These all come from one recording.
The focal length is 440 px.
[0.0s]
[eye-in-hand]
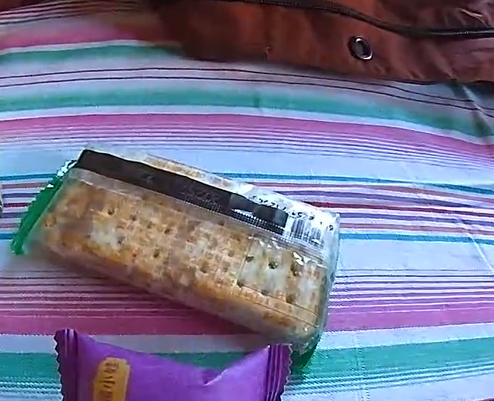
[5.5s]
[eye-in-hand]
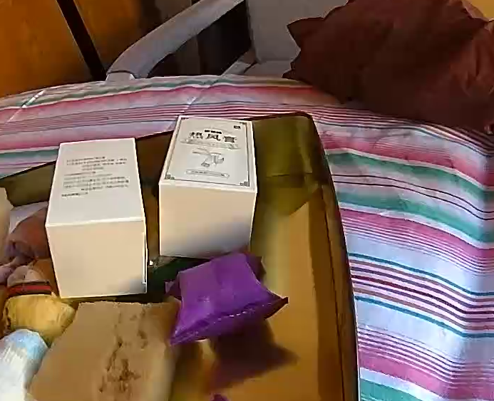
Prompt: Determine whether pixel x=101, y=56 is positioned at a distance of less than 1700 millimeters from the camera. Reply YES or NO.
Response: YES.

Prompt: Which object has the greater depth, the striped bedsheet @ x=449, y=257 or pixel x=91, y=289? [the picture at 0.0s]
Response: The striped bedsheet @ x=449, y=257.

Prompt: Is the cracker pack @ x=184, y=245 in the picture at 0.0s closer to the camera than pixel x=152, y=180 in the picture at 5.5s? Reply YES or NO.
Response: YES.

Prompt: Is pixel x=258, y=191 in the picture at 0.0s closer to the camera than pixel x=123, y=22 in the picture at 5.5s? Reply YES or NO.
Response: YES.

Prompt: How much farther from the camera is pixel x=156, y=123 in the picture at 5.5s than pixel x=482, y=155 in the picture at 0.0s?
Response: 219 millimeters.

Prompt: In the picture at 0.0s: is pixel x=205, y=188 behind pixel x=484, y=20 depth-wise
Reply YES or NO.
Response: NO.

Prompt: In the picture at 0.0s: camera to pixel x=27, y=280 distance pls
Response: ~134 millimeters.

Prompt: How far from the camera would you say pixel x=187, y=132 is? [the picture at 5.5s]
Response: ~277 millimeters.

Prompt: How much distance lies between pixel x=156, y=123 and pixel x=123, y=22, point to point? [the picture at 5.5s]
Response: ~1010 millimeters.

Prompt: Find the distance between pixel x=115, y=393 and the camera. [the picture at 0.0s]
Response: ~91 millimeters.

